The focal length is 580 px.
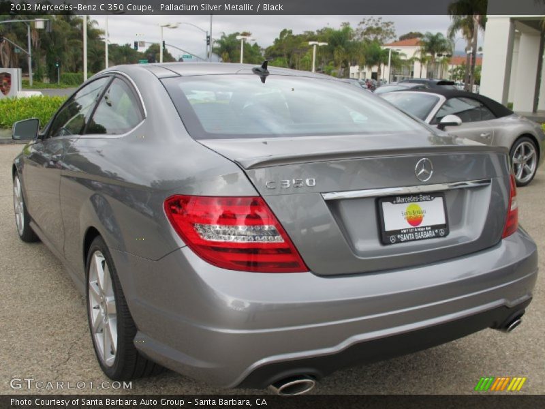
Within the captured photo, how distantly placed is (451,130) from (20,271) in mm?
5720

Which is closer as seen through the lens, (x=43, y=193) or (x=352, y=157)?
(x=352, y=157)

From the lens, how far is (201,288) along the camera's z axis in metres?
2.03

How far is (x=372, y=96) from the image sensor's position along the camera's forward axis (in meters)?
3.57

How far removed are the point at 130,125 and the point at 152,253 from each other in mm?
886

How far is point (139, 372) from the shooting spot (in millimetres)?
2637

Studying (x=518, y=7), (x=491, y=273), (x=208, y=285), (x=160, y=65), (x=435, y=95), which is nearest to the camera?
(x=208, y=285)

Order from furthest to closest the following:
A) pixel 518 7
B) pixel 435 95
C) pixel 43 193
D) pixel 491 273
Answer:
pixel 518 7, pixel 435 95, pixel 43 193, pixel 491 273

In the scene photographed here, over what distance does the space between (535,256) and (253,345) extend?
148cm

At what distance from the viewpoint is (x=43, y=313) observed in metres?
3.62

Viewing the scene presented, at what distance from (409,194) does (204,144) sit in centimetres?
86

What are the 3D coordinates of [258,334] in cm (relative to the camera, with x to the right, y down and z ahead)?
(-5, 45, 200)

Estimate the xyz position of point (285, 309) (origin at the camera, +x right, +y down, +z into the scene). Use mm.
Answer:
(44, 365, 2008)

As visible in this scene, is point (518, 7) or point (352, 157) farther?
point (518, 7)

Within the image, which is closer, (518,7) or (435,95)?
(435,95)

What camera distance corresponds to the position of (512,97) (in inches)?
1240

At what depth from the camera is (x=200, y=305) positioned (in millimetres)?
2035

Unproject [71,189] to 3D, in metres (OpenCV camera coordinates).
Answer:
(-1.11, -0.08, 3.19)

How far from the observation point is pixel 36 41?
260 feet

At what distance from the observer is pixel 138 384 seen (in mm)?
2754

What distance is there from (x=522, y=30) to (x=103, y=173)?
2903 cm

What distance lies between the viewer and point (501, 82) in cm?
2216

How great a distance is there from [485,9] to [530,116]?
1353 centimetres
